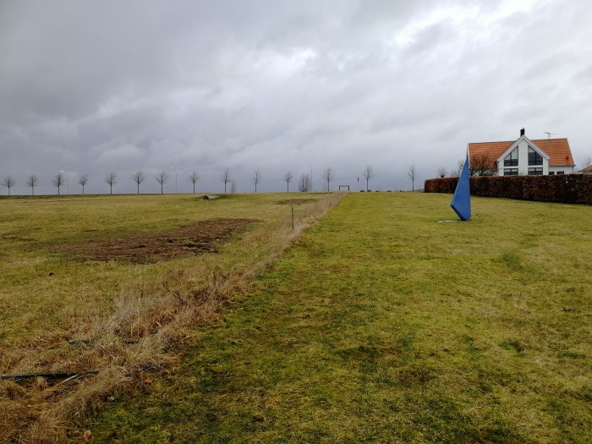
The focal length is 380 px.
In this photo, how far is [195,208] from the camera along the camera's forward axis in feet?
95.8

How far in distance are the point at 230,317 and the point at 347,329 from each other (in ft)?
5.72

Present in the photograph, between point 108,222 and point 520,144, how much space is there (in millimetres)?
56152

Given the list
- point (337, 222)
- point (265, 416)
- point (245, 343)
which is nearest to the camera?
point (265, 416)

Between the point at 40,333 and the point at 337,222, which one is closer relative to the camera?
the point at 40,333

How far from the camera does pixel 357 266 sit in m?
8.45

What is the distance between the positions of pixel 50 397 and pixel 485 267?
8042 mm

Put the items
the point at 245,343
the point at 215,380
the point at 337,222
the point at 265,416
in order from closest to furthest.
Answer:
the point at 265,416, the point at 215,380, the point at 245,343, the point at 337,222

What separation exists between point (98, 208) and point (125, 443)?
3050 centimetres

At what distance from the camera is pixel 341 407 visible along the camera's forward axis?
335 centimetres

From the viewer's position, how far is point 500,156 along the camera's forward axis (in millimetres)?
55625

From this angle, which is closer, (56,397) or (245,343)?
(56,397)

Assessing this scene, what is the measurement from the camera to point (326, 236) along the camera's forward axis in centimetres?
1248

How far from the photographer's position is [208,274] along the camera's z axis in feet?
26.2

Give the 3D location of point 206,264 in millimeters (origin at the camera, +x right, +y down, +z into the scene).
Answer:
(-2253, 1068, 9500)

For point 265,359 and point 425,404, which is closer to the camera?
point 425,404

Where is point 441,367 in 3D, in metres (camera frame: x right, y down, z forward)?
(1.55, 1.56, 4.03)

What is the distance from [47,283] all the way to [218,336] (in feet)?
18.9

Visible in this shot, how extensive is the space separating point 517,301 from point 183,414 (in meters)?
5.40

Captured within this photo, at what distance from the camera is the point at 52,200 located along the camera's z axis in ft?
179

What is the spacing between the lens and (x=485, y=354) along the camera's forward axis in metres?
4.34

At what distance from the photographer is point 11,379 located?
3809 millimetres

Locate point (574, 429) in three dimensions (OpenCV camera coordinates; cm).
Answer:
(227, 169, 306)
